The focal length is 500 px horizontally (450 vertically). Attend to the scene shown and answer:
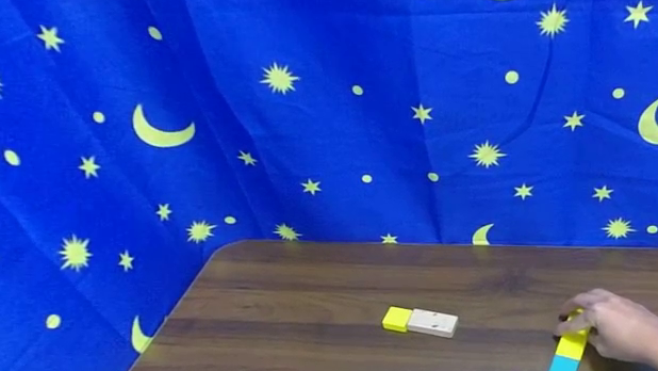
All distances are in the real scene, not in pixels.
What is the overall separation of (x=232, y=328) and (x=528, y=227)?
43.4cm

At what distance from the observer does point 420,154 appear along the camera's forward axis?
0.660 metres

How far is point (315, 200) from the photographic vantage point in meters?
0.769

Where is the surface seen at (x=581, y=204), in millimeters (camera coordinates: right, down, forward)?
(346, 23, 649)

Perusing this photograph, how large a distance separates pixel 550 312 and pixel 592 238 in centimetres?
17.0

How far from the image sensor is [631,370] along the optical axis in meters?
0.473

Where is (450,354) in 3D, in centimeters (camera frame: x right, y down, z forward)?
(13.9, 22.4, 57.2)

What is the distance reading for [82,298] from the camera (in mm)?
613

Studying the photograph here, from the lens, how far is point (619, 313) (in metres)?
0.459

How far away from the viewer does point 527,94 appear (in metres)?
0.583

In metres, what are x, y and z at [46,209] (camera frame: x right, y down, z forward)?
(-0.271, 0.033, 0.602)

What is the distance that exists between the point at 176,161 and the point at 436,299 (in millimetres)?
408

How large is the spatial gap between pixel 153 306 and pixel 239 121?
0.962 ft

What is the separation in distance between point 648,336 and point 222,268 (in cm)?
61.5

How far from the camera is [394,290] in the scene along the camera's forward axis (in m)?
0.685

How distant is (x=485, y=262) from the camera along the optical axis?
698 mm

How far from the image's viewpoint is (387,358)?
23.13 inches
